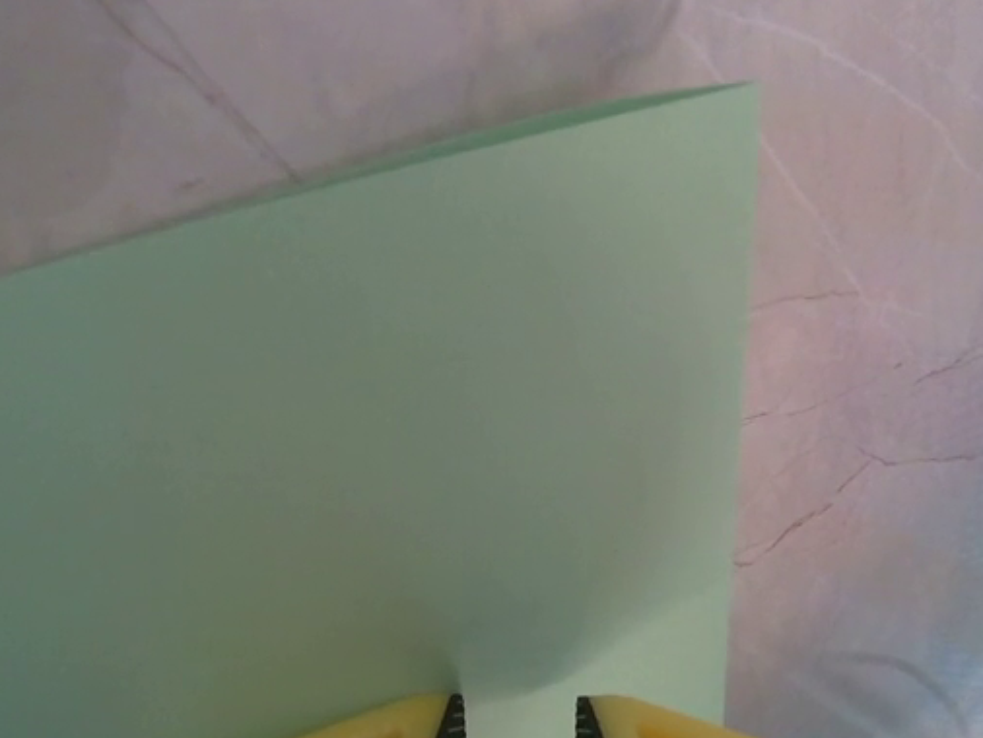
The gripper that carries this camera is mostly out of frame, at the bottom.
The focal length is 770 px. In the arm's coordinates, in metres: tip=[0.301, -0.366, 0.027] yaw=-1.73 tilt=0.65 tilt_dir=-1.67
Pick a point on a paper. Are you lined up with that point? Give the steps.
Paper: pixel (263, 470)
Where the gripper would land if lowered straight down: (489, 702)
Gap right in the image ≈ -0.024 m
Gap up in the image ≈ 0.041 m
Image right, in the arm's axes = (cos(yaw), sin(yaw)) = (cos(-1.73), sin(-1.73)) = (-0.159, -0.987)
Image up, in the arm's axes = (-sin(yaw), cos(yaw)) = (0.987, -0.159)
Move = gap right * image right + gap up * image up = -0.024 * (-0.159, -0.987) + 0.041 * (0.987, -0.159) = (0.044, 0.017) m
Goal = tip + move = (0.301, -0.366) + (0.044, 0.017) = (0.345, -0.349) m
Length of the move = sqrt(0.044^2 + 0.017^2) = 0.047 m
Lined up (within 0.02 m)? 0.047 >= 0.02, so no
